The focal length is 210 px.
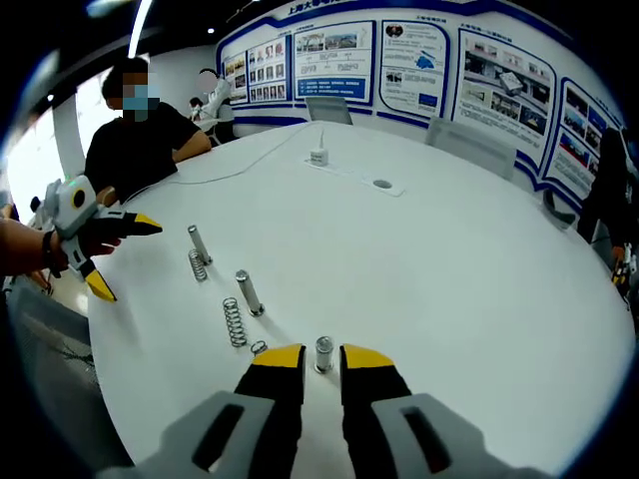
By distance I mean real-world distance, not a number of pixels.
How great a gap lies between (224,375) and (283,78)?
329.2 cm

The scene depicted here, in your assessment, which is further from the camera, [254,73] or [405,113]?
[254,73]

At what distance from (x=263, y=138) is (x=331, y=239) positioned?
2.212 ft

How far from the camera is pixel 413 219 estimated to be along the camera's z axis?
32.8 cm

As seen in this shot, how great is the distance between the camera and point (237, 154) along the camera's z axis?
0.592m

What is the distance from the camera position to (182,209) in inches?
13.91

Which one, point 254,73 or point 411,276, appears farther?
point 254,73

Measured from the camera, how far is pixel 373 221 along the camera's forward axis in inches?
12.55

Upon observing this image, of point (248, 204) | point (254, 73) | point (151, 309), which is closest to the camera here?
point (151, 309)

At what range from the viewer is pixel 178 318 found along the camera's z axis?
0.184m

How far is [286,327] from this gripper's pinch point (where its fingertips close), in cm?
7.7

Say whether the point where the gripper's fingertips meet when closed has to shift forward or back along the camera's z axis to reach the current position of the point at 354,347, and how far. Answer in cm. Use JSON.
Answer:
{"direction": "back", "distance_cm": 1.9}

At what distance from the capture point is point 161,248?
0.875 ft

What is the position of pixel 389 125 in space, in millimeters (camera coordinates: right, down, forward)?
(690, -1250, 1835)

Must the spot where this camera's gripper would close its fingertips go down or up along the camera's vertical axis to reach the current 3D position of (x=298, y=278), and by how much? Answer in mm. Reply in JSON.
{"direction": "up", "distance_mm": 25}

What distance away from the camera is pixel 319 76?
192.7cm

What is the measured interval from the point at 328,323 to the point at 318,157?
1.282 feet

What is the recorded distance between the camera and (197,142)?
61.7 cm

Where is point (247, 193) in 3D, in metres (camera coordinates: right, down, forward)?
(-0.149, -0.105, 0.386)

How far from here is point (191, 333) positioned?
0.174 metres

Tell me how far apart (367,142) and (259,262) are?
0.651 m

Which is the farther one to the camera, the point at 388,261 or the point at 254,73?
the point at 254,73

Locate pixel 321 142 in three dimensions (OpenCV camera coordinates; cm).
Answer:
(-0.2, -25.2, 46.6)

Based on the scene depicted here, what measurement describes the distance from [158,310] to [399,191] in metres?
0.458

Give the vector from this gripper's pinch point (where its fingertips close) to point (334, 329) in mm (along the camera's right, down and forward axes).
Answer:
(7, 17, 63)

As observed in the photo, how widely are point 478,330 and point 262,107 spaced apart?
3730 millimetres

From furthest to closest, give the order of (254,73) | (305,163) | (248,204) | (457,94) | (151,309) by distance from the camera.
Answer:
(254,73), (457,94), (305,163), (248,204), (151,309)
